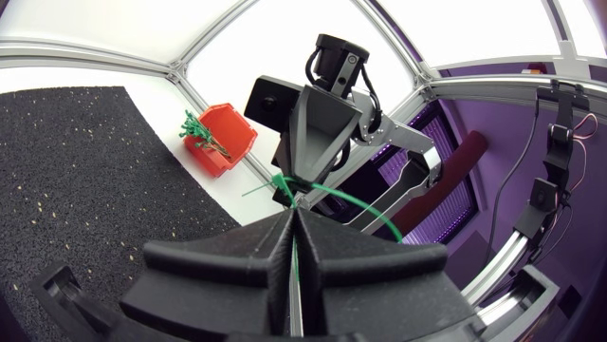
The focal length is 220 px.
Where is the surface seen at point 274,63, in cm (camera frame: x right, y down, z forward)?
(-7.3, -33.6, 73.7)

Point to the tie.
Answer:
(351,196)

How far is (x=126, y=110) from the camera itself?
13.37 inches

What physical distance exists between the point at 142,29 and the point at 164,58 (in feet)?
0.69

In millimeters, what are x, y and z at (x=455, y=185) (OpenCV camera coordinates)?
(1960, 373, 2064)

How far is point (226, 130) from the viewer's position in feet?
2.17

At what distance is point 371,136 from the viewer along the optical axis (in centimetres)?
28.1

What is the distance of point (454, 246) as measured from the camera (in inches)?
102.47

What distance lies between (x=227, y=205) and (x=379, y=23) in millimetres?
827

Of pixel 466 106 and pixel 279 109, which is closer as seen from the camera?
pixel 279 109

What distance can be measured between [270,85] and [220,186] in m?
0.39

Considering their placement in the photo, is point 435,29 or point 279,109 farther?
point 435,29

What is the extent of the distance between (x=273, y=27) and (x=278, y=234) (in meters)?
0.81

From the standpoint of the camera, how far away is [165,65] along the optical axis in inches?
24.84

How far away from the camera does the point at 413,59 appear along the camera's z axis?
2.334 feet

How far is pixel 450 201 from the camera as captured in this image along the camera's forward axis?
2873 millimetres

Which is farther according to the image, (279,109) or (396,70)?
(396,70)

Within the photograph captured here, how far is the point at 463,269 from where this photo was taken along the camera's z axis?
202.3cm
